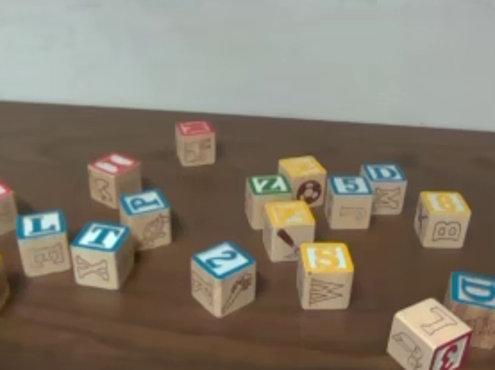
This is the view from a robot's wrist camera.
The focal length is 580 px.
Input: Is the block at (427, 345) wider than what fits between fingers that open to 0.06 metres?
a) Yes
b) No
Output: b)
Input: what sideways direction should the block at (427, 345) move in to be centred in the image horizontally?
a) left
b) right
Output: a)
